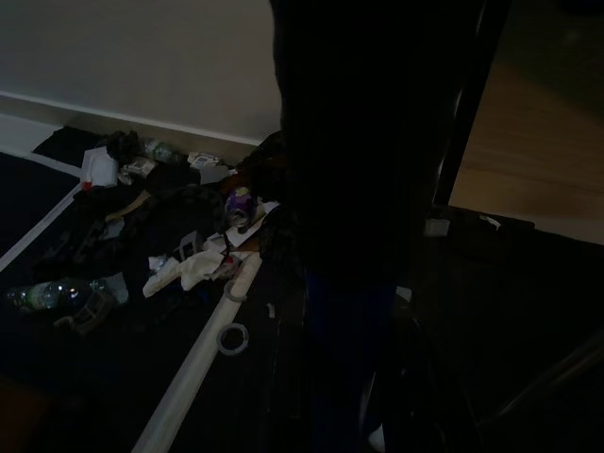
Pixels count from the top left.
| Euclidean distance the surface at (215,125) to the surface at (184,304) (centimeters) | 47.4 |
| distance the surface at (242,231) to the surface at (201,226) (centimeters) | 13.0 |
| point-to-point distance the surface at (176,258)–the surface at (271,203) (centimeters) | 25.2 |
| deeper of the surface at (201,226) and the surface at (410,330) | surface at (201,226) |
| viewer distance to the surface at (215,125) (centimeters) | 101.7 |
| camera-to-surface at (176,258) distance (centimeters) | 88.7 |
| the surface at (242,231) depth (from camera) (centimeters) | 88.6 |
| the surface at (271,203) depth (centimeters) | 92.1 |
